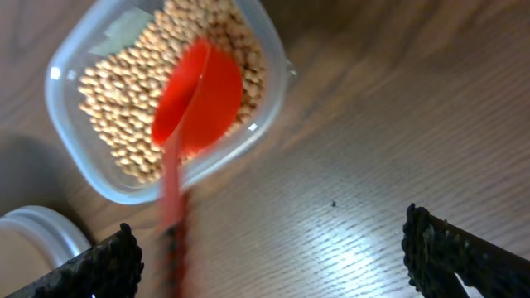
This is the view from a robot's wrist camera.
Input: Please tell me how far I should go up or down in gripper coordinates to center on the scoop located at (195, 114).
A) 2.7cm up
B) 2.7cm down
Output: A
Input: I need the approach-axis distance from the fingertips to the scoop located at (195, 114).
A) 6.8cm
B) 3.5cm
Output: A
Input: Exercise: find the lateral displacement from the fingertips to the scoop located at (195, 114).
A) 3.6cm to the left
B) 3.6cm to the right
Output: A
